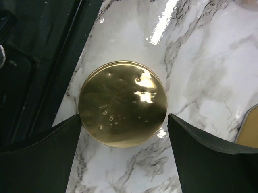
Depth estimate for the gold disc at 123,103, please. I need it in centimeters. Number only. 14.0
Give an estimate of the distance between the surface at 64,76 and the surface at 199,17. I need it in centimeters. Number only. 13.4
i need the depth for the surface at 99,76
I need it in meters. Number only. 0.134
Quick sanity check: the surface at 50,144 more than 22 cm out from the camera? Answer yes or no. No
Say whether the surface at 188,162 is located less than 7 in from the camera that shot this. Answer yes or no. Yes
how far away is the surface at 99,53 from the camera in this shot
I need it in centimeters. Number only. 14.1
